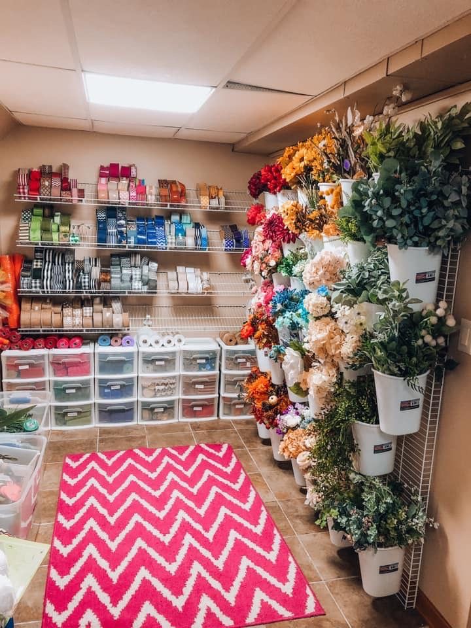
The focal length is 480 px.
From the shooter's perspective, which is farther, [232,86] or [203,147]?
[203,147]

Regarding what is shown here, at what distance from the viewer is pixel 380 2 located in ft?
4.58

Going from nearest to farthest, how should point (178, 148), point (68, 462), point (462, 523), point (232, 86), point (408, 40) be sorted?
point (408, 40) < point (462, 523) < point (232, 86) < point (68, 462) < point (178, 148)

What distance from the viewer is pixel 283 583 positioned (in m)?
2.48

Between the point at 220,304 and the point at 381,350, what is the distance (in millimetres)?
2818

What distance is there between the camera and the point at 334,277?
2312 mm

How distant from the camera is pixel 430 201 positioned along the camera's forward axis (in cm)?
183

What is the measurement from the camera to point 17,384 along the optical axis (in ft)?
12.8

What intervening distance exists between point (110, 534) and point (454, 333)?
85.0 inches

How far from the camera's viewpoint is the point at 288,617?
7.44 ft

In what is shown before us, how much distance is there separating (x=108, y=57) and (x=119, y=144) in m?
2.22

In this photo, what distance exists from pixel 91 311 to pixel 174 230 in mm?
1001

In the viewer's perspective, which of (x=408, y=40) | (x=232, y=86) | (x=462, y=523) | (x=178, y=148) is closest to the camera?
(x=408, y=40)

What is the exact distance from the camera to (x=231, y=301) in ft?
15.3

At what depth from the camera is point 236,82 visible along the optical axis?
238 centimetres

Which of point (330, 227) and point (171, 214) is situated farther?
point (171, 214)

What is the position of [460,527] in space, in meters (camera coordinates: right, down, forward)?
(0.96, 0.91, 2.06)

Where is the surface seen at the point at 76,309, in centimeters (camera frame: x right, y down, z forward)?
(-134, -4, 405)

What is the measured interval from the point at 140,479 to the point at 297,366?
1472 mm

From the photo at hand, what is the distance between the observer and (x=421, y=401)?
6.79 feet

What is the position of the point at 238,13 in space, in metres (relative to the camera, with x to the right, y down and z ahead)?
(0.01, -0.97, 1.55)

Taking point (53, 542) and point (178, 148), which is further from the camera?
point (178, 148)

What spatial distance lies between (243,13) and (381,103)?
1160 mm
